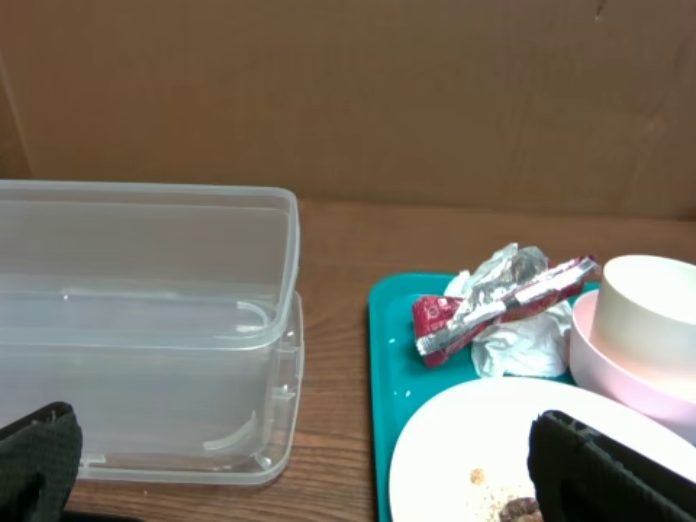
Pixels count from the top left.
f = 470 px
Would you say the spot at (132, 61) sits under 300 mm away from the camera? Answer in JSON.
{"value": false}

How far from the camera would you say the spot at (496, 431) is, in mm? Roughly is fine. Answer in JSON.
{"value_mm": 294}

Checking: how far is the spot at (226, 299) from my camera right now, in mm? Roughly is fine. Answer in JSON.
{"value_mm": 405}

